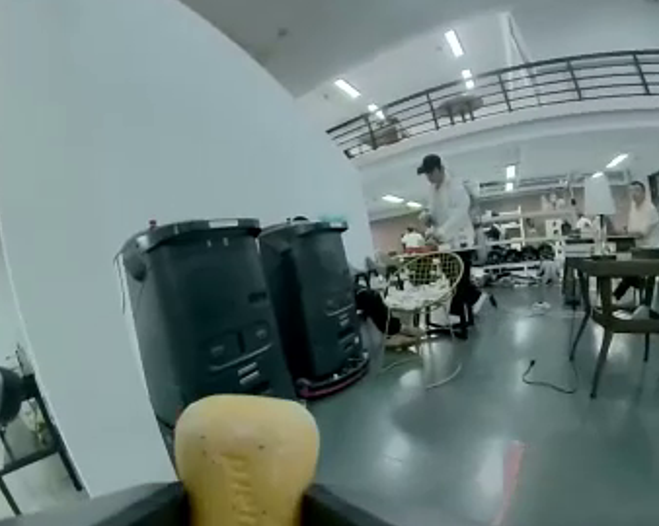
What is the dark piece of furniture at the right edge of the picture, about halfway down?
A dark wooden chair

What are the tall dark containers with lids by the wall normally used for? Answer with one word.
Waste

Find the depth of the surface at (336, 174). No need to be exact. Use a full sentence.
Along the camera's viewing axis, the surface at (336, 174) is 12 feet out.

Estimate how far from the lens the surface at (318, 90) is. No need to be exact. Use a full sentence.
As far as I can tell, the surface at (318, 90) is 21 feet from the camera.

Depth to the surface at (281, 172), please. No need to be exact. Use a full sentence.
From where the picture was taken, the surface at (281, 172) is about 9 feet away.

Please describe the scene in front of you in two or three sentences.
I'm in a large indoor space with a shiny grey-green floor, white walls and a railed upper level. Two dark wheeled bins stand by the wall on the left, and a person in a cap and a light top stands further back near a wire-framed chair. A rounded yellow object is close to me at the bottom of the view, and there are more furniture and people in the background.

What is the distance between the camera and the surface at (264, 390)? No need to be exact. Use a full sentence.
From the viewpoint of this photo, the surface at (264, 390) is 4 feet away.

